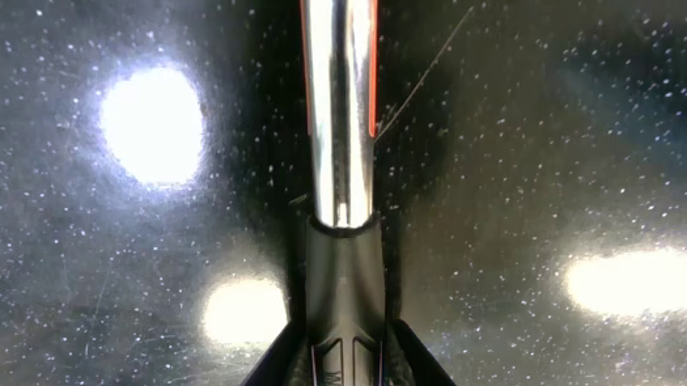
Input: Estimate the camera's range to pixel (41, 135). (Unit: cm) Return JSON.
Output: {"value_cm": 7.1}
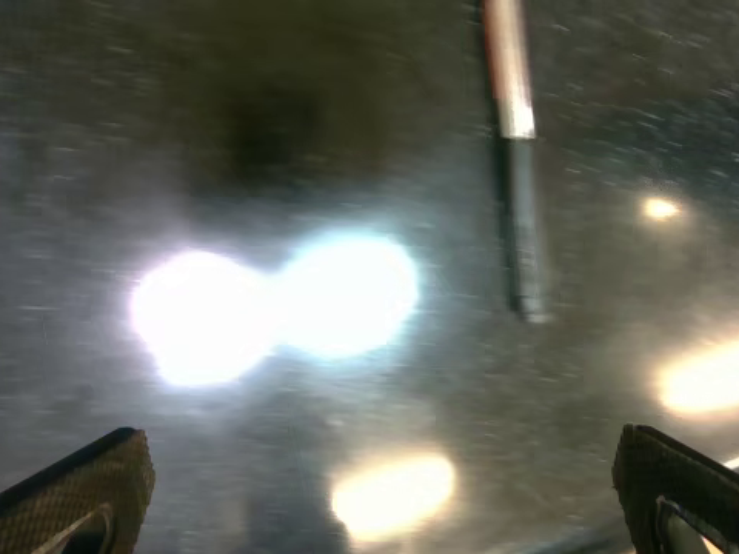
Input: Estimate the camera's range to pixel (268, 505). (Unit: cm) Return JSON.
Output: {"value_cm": 23.1}
